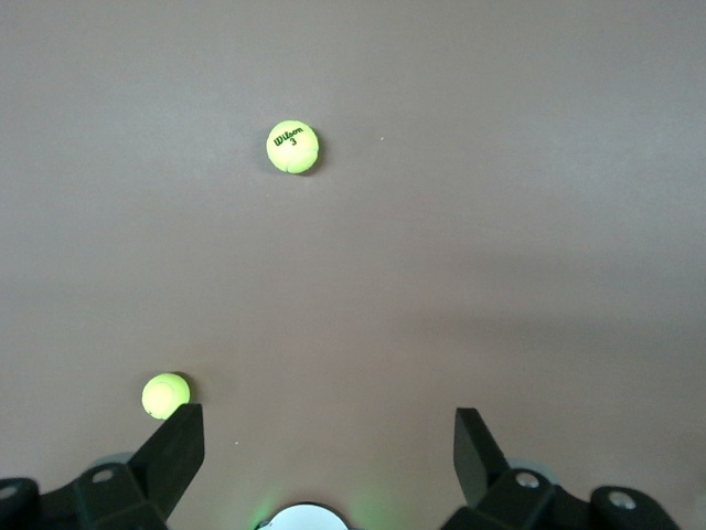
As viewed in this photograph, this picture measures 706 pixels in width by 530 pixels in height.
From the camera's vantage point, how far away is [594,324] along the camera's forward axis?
64.2 cm

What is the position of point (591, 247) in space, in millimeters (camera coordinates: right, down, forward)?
(344, -32, 622)

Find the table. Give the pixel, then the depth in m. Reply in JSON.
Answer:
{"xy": [329, 442], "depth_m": 0.691}

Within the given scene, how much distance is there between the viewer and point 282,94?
598 mm

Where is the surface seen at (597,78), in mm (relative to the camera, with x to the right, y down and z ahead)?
(330, -261, 581)

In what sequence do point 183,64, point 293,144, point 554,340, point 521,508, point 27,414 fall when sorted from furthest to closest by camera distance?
point 27,414 → point 554,340 → point 183,64 → point 293,144 → point 521,508

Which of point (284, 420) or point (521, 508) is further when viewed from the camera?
point (284, 420)

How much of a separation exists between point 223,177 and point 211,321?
221mm

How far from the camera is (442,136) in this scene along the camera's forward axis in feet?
1.972

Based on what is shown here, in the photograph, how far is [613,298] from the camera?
634 mm

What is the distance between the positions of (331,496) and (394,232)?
1.476 feet

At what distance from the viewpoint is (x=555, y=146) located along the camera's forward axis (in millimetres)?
599

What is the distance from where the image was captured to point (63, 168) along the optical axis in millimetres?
627

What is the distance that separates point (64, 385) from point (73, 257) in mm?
215

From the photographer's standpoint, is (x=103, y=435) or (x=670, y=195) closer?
(x=670, y=195)

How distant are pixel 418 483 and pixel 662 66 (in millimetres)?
710

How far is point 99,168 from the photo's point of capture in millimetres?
625

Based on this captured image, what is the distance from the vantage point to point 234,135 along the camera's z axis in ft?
2.002
